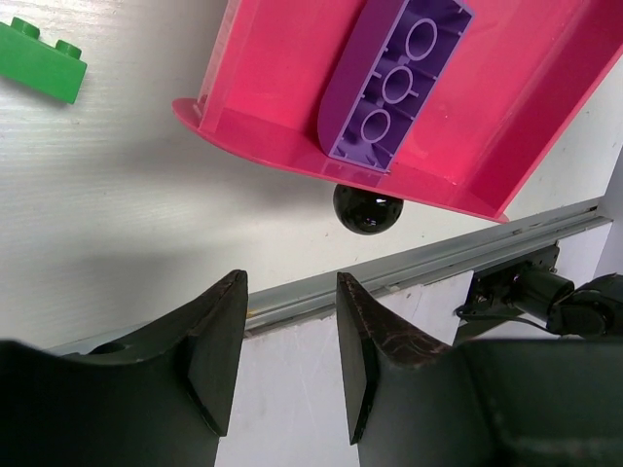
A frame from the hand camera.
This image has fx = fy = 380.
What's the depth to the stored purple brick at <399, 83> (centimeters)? 14.0 cm, roughly.
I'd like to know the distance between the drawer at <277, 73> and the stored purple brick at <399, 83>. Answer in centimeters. Somewhere around 4.5 cm.
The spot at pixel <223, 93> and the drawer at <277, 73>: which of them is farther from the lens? The drawer at <277, 73>.
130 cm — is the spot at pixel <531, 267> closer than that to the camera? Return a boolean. True
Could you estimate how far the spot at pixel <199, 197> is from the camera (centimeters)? The camera is 24.8 cm from the spot at pixel <199, 197>.
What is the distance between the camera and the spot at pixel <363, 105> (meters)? 0.140 m.
